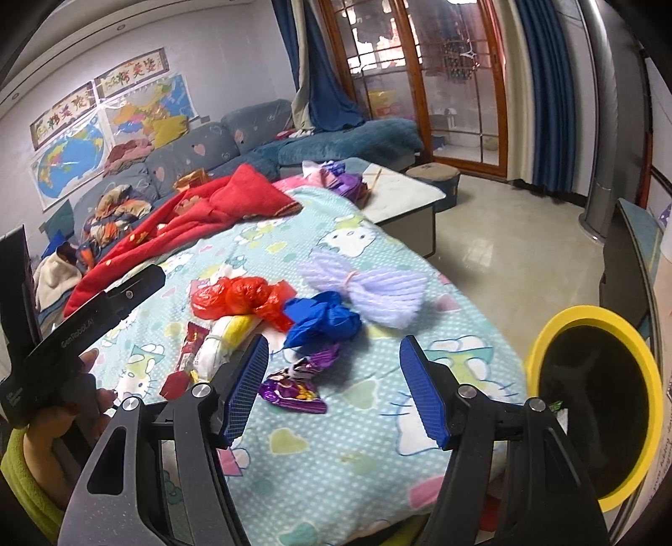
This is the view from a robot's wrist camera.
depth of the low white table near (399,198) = 80 cm
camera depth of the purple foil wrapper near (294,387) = 20 cm
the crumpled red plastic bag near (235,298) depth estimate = 26 cm
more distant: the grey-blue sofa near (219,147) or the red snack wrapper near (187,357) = the grey-blue sofa
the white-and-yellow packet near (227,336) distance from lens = 24 cm
